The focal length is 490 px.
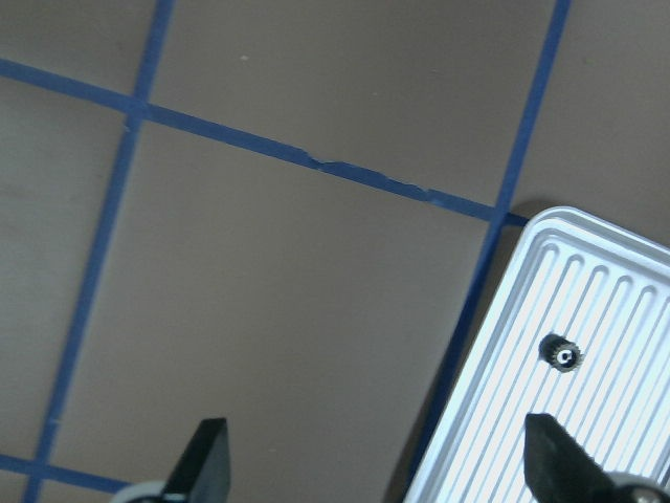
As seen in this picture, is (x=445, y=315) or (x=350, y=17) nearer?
(x=350, y=17)

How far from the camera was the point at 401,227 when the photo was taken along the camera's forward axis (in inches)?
12.56

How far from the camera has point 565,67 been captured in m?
0.317

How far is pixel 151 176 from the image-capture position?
0.301 m

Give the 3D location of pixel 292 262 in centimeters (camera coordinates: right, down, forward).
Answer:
(-2.9, 0.7, 31.5)

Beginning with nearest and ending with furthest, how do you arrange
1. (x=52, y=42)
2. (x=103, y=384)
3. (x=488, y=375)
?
1. (x=52, y=42)
2. (x=103, y=384)
3. (x=488, y=375)

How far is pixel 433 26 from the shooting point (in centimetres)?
30.6

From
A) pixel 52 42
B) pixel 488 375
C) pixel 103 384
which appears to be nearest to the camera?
pixel 52 42

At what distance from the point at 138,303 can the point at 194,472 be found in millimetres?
215

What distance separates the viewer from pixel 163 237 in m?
0.306

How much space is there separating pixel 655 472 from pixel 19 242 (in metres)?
0.464

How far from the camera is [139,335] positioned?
1.020 feet

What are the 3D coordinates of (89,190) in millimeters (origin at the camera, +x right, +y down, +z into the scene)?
(-152, -38, 298)

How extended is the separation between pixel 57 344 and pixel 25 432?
0.062m

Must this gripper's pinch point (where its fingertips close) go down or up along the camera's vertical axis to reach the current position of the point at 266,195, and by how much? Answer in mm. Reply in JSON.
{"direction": "up", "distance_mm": 93}

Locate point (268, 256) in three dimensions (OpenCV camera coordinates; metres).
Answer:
(-0.044, 0.003, 0.313)

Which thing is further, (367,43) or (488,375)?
(488,375)

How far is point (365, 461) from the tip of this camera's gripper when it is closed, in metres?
0.194

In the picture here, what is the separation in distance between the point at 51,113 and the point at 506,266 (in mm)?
302

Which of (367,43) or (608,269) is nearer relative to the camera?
(367,43)

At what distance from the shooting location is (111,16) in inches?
11.36

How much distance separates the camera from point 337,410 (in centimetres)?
32.8

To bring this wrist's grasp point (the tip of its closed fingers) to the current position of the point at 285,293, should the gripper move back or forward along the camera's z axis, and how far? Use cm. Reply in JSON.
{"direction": "forward", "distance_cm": 15.7}

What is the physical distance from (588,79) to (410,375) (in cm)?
22.9

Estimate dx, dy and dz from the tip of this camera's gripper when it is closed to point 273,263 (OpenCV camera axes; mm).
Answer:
(-53, -50, 154)

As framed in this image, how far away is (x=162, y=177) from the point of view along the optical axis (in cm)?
30.1

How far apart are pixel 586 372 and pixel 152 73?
1.140ft
